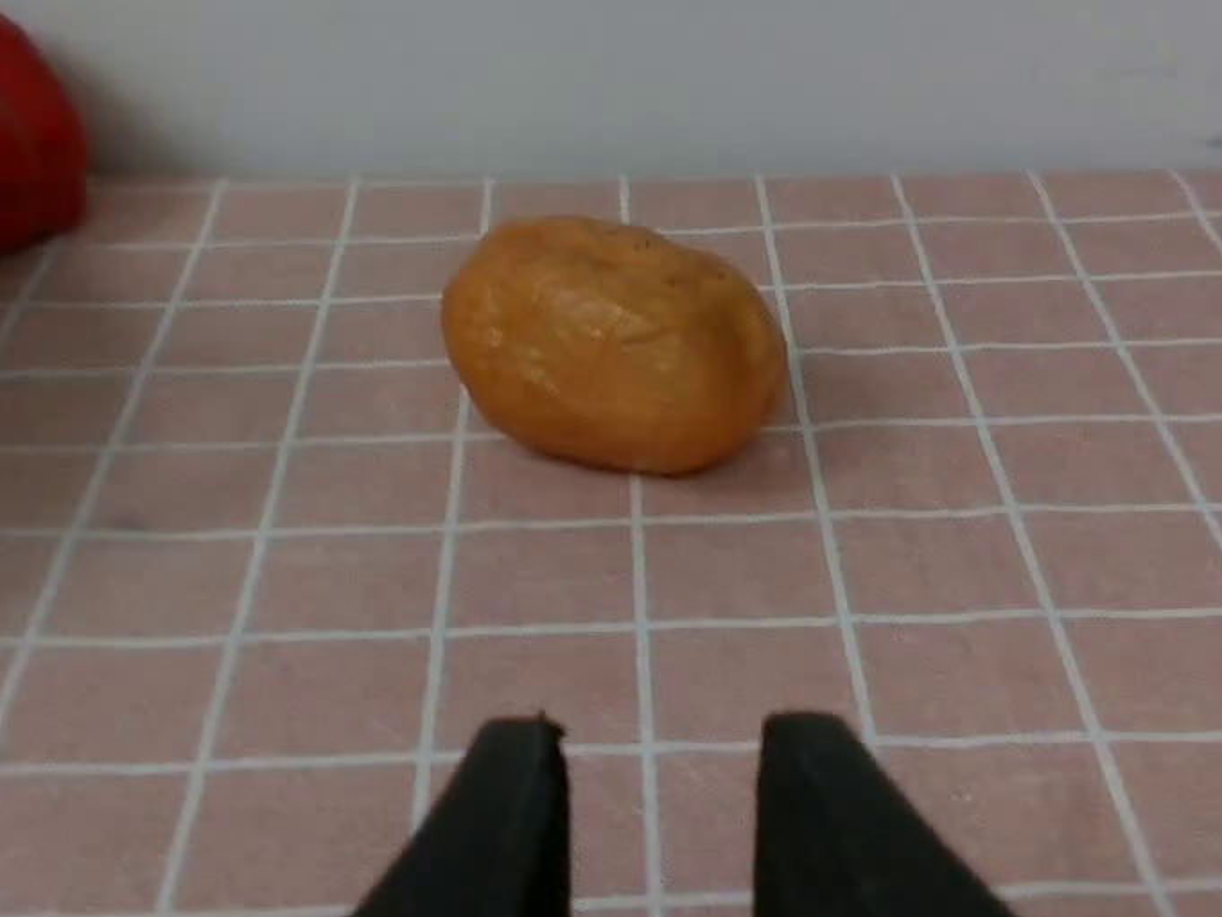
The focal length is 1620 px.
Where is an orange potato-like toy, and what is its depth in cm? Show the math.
Location: (618, 354)
Edges: (441, 311), (783, 379)
Span in pixels = √((783 - 441)² + (379 - 311)²) = 349 px
Actual span ≈ 9.3 cm
Distance from the camera = focal length · actual span / span in pixels = 1620 · 9.3 / 349 = 43.2 cm
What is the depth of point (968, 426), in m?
0.449
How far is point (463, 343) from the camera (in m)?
0.431
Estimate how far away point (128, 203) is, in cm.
58.2
